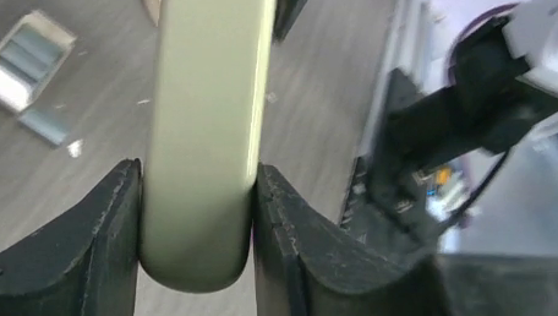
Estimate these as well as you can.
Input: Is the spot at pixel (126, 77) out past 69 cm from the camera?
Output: No
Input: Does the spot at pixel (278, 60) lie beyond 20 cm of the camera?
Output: Yes
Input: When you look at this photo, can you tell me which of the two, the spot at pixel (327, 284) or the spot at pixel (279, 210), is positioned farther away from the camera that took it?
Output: The spot at pixel (279, 210)
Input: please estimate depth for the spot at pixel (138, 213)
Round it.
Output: 13 cm
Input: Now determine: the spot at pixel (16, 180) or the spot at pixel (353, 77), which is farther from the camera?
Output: The spot at pixel (353, 77)
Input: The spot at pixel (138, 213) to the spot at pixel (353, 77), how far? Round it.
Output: 44 cm
